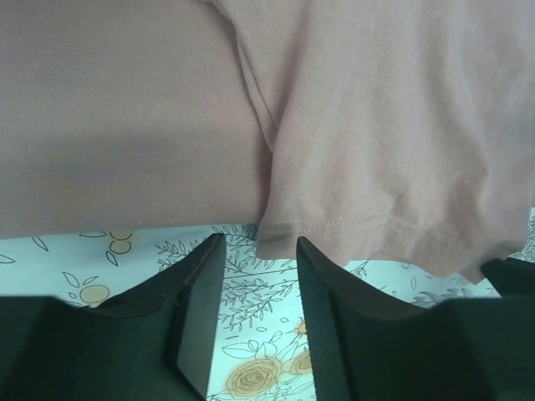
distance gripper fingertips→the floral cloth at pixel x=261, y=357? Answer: 10.7 cm
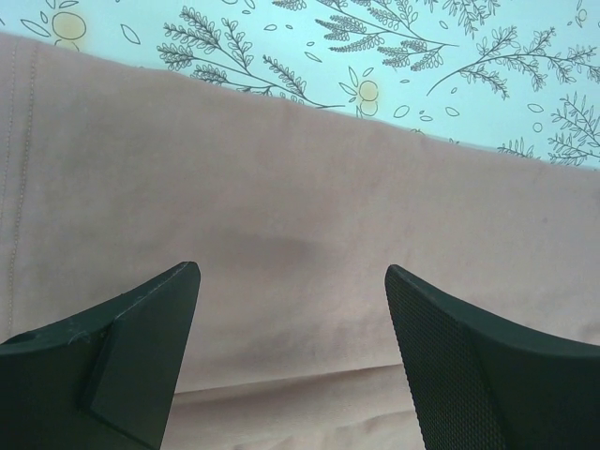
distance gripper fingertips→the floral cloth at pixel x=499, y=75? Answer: 16.4 cm
